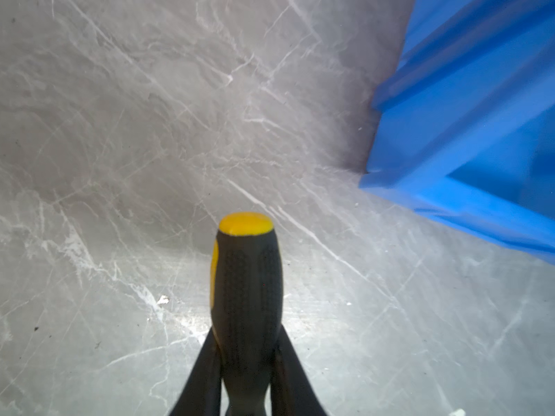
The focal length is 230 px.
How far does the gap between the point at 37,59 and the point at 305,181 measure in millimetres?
195

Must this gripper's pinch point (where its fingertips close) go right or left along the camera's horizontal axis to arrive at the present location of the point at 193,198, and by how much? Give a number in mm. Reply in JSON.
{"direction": "left", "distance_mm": 48}

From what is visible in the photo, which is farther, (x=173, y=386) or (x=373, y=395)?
(x=373, y=395)

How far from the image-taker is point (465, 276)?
0.20 meters

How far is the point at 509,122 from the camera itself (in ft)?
0.29

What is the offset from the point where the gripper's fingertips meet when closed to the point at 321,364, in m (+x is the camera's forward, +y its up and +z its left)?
(0.089, -0.061, -0.044)

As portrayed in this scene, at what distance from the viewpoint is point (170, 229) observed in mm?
156

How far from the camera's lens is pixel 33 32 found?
13.2cm

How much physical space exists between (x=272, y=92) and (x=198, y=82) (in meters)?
0.05

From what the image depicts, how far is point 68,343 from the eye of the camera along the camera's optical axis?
14.5 centimetres

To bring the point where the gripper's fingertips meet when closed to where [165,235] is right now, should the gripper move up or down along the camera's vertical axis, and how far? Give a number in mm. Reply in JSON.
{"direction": "up", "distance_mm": 32}

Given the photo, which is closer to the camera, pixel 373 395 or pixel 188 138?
pixel 188 138

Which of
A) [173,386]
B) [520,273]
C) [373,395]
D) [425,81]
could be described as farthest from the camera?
[520,273]

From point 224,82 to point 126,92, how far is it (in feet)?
0.22

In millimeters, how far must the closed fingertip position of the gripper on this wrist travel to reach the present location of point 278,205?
93

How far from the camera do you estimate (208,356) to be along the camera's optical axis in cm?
6.8

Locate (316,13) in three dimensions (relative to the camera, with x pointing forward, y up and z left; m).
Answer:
(0.170, 0.131, -0.027)

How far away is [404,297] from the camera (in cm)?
19.5

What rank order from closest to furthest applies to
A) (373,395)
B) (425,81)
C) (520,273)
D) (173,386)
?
(425,81)
(173,386)
(373,395)
(520,273)

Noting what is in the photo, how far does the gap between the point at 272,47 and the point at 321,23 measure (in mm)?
40

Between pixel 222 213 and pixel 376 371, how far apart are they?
6.52 inches

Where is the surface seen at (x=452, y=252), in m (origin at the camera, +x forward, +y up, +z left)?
(0.202, -0.032, -0.136)

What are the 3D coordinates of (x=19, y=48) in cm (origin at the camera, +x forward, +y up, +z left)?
(13.1, 9.8, 16.9)

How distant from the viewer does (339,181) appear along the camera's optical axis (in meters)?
0.18

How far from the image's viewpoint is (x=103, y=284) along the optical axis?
0.487ft

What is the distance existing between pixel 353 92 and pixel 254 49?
0.254ft

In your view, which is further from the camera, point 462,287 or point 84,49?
point 462,287
